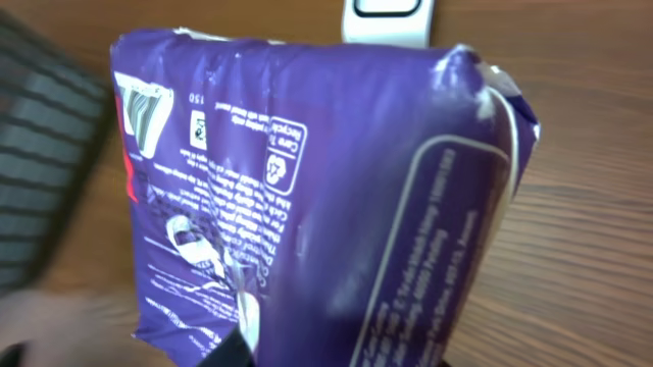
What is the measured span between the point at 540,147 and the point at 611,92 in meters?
0.079

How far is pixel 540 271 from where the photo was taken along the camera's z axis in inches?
11.22

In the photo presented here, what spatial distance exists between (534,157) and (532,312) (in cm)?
13.9

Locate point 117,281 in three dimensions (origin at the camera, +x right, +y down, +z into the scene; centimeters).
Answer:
(-27.8, 13.6, 44.4)

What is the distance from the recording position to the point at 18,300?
502 millimetres

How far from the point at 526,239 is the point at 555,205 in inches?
1.55

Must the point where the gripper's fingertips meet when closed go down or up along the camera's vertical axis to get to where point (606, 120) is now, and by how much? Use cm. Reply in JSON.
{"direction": "up", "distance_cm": 9.0}

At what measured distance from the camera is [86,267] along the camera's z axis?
471 mm

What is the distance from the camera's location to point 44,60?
1.344ft

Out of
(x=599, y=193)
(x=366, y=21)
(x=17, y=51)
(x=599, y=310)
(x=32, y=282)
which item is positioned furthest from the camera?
(x=32, y=282)

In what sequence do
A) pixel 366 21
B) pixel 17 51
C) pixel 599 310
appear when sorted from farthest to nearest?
1. pixel 17 51
2. pixel 366 21
3. pixel 599 310

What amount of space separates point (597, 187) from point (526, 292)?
111mm

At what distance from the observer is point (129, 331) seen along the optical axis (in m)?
0.416

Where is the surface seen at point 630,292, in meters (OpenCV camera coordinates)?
(0.244, 0.088, 0.261)

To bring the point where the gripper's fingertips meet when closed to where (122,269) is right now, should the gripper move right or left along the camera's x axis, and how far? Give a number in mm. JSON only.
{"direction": "left", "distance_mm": 272}

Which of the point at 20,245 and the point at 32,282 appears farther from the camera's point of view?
the point at 32,282

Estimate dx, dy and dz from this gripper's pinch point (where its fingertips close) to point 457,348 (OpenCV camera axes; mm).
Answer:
(119, 113, 196)

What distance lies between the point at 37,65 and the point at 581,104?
0.603 m

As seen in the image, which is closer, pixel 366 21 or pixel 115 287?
pixel 366 21

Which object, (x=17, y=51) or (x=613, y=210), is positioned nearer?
(x=613, y=210)

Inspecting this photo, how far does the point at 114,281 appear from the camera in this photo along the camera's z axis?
445mm

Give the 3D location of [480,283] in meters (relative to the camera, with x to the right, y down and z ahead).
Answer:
(0.142, 0.093, 0.298)

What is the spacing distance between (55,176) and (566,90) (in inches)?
24.64

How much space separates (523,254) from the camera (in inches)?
11.51

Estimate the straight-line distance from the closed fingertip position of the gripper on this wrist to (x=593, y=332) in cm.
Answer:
28.7

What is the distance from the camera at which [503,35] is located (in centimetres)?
35.0

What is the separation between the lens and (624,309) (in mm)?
260
